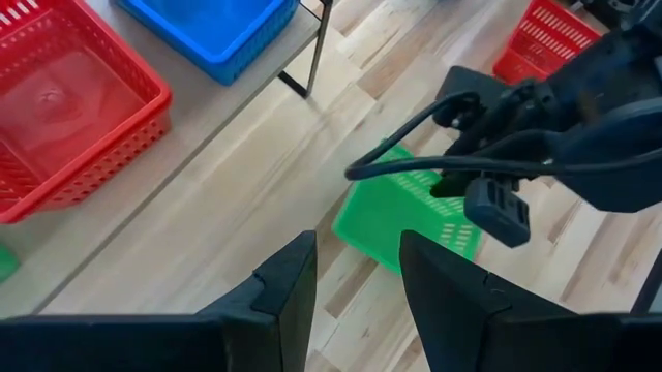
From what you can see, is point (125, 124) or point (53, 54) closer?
point (125, 124)

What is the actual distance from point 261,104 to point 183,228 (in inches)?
6.77

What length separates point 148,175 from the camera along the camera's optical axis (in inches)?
9.43

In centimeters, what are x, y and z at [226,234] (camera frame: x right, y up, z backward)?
(-12.1, -5.1, -37.6)

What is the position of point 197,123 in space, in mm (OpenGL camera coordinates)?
(-103, 49, -252)

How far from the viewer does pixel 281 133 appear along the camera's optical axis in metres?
0.41

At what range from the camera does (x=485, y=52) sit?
48.5 centimetres

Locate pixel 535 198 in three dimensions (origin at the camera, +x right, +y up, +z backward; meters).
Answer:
(0.274, -0.014, -0.452)

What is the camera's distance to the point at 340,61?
441 millimetres

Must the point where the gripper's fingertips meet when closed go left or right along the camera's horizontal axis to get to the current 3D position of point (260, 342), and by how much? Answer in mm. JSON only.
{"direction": "left", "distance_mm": 20}

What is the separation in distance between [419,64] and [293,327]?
0.46 metres

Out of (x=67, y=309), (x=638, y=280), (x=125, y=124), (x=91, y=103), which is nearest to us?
(x=125, y=124)

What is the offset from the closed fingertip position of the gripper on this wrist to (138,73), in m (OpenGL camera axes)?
(-0.132, 0.091, -0.098)

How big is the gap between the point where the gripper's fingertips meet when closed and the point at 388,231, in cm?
30.2

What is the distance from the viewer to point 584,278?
0.44 m

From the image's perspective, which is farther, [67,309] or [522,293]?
[67,309]

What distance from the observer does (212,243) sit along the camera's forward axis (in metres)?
0.37

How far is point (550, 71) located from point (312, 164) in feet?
1.28

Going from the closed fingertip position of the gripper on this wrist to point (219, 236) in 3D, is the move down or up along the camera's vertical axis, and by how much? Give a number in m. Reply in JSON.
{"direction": "down", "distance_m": 0.034}

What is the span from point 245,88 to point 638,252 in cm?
56.2

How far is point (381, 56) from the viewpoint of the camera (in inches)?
17.84

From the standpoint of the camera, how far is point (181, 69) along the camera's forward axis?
10.04 inches

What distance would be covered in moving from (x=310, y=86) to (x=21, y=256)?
0.30 meters

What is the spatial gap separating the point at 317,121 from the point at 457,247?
0.762ft

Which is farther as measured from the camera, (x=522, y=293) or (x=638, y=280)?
(x=638, y=280)

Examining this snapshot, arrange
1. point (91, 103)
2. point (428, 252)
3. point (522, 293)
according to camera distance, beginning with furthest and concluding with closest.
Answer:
point (91, 103)
point (428, 252)
point (522, 293)

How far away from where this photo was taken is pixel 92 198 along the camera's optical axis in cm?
23.0
